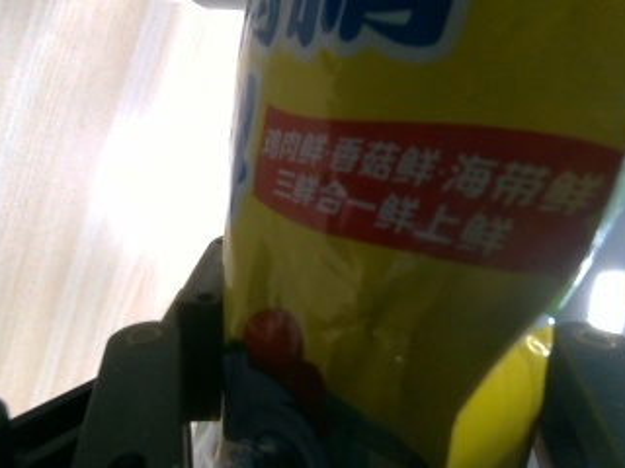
distance between the pouch near <434, 195> and pixel <153, 131>:
234 millimetres.
